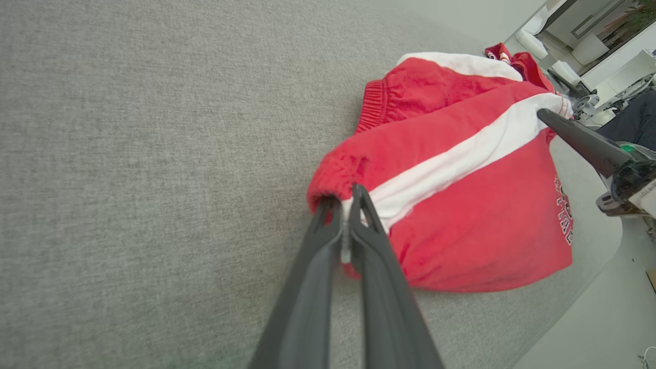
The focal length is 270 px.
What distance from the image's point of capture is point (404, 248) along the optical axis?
134 mm

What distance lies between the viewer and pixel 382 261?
72 mm

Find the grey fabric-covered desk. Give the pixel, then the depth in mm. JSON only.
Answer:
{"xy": [121, 153], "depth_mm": 125}

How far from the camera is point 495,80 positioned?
25.5 cm

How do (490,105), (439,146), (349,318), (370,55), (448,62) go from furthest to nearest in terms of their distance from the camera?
(370,55), (448,62), (490,105), (439,146), (349,318)

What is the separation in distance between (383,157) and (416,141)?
0.032 m

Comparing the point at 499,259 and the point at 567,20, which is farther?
the point at 567,20

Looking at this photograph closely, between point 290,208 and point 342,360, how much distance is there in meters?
0.082

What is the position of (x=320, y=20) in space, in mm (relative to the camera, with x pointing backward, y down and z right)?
(-255, -159, -7)

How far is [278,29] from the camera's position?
0.218m

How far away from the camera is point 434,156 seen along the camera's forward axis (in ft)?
0.521

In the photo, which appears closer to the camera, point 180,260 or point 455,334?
point 180,260

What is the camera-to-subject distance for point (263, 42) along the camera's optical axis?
0.660 feet

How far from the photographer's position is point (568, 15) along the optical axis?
10.233 ft

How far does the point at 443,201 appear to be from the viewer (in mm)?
159

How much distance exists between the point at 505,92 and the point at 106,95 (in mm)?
292

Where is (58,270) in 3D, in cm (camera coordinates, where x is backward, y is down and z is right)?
(-10.0, 3.2, -10.1)

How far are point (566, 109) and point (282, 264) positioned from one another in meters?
0.316
